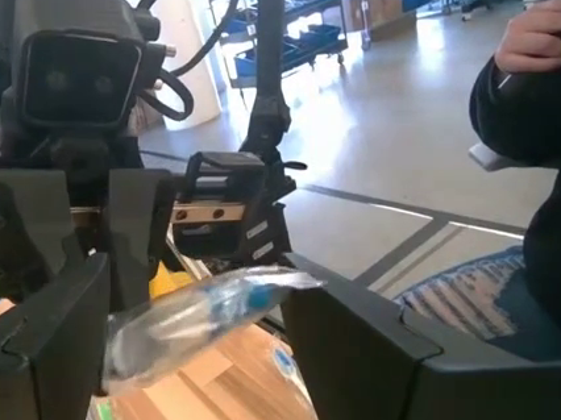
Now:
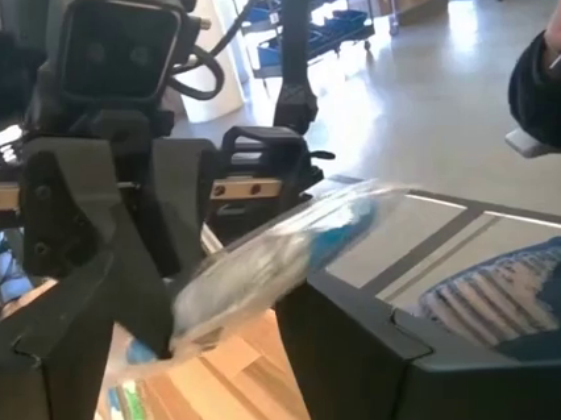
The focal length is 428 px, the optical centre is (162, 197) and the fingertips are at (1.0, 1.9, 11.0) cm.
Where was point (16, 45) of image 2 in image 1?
out of view
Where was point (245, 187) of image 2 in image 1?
[207, 212]
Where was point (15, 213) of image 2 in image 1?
out of view
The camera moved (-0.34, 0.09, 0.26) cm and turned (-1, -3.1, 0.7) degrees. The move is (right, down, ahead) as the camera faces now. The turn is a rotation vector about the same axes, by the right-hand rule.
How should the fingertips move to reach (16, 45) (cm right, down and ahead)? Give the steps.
In image 1: out of view, so can't triangulate
Depth by eye ~ 23.3 cm
Right of the camera = (x - centre x) * depth / focal length = (16 - 162) * 23.3 / 428 = -7.9 cm
Down from the camera = (y - centre y) * depth / focal length = (45 - 197) * 23.3 / 428 = -8.3 cm
Offset = (right, down, depth) - fingertips = (-7.9, -8.3, 23.3) - (1.0, 1.9, 11.0) = (-8.9, -10.2, 12.3) cm
Would closing now pinch that exact spot? no
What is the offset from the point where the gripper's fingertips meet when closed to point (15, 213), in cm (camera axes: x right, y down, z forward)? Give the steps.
In image 1: out of view, so can't triangulate
Depth by eye ~ 16.6 cm
Right of the camera = (x - centre x) * depth / focal length = (15 - 162) * 16.6 / 428 = -5.7 cm
Down from the camera = (y - centre y) * depth / focal length = (213 - 197) * 16.6 / 428 = 0.6 cm
Offset = (right, down, depth) - fingertips = (-5.7, 0.6, 16.6) - (1.0, 1.9, 11.0) = (-6.7, -1.3, 5.6) cm
Would closing now pinch that exact spot? no
